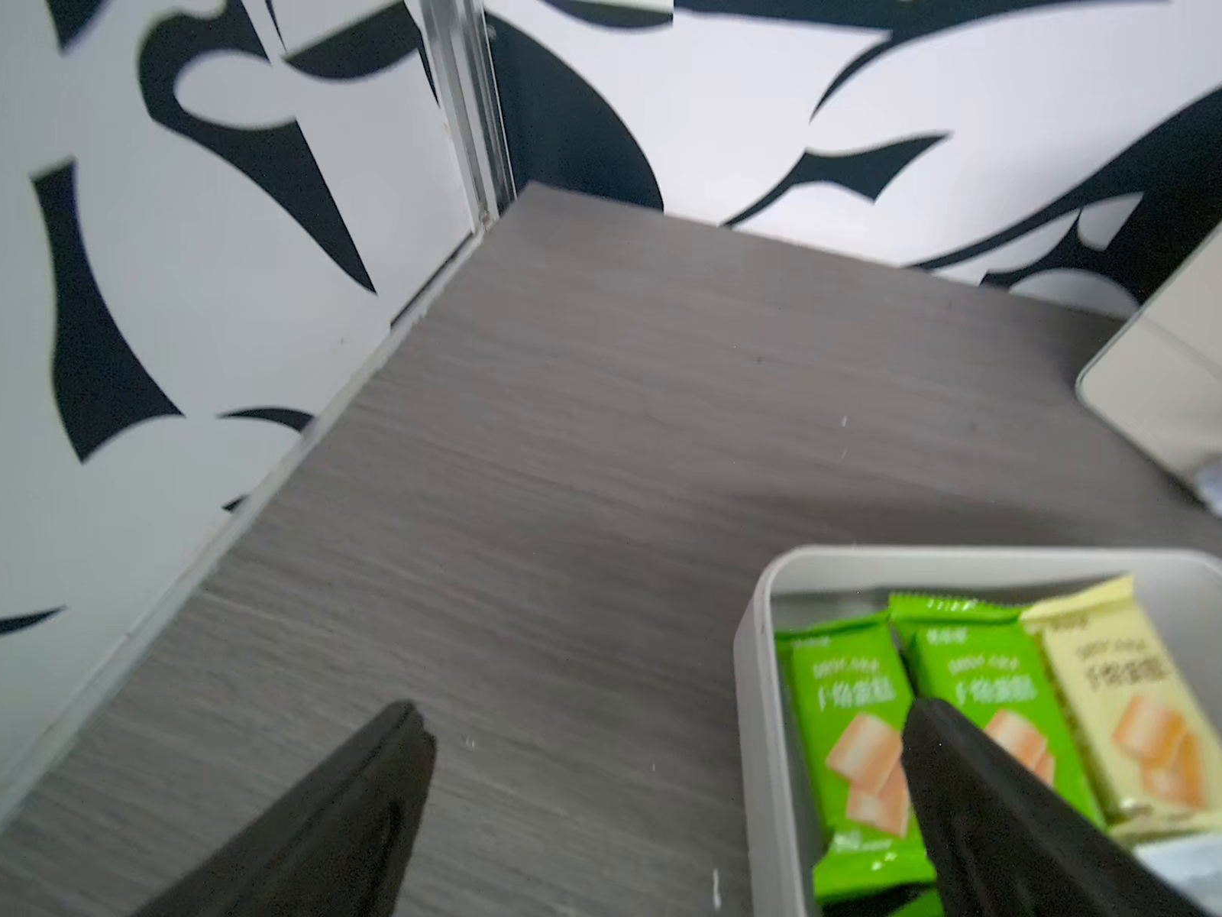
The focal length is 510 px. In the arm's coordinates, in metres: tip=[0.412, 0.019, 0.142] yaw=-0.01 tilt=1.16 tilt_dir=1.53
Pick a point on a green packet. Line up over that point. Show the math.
Green packet: at (844, 673)
Going straight down, the gripper lands at: (625, 815)
Gap right in the image ≈ 0.077 m
Gap up in the image ≈ 0.037 m
Image right, in the arm's axes = (cos(yaw), sin(yaw)) = (cos(-0.01), sin(-0.01)) = (1.000, -0.010)
Image up, in the arm's axes = (-sin(yaw), cos(yaw)) = (0.010, 1.000)
Move = gap right * image right + gap up * image up = 0.077 * (1.000, -0.010) + 0.037 * (0.010, 1.000) = (0.077, 0.036) m
New position = tip + move = (0.412, 0.019) + (0.077, 0.036) = (0.489, 0.055) m
Distance to move = sqrt(0.077^2 + 0.036^2) = 0.085 m
Already lined up (within 0.02 m)? 0.085 >= 0.02, so no
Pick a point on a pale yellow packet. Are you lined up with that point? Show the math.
Pale yellow packet: at (1165, 775)
Going straight down, the gripper lands at: (625, 815)
Gap right in the image ≈ 0.180 m
Gap up in the image ≈ 0.007 m
Image right, in the arm's axes = (cos(yaw), sin(yaw)) = (cos(-0.01), sin(-0.01)) = (1.000, -0.010)
Image up, in the arm's axes = (-sin(yaw), cos(yaw)) = (0.010, 1.000)
Move = gap right * image right + gap up * image up = 0.180 * (1.000, -0.010) + 0.007 * (0.010, 1.000) = (0.180, 0.005) m
New position = tip + move = (0.412, 0.019) + (0.180, 0.005) = (0.592, 0.024) m
Distance to move = sqrt(0.180^2 + 0.005^2) = 0.180 m
Lined up (within 0.02 m)? 0.180 >= 0.02, so no
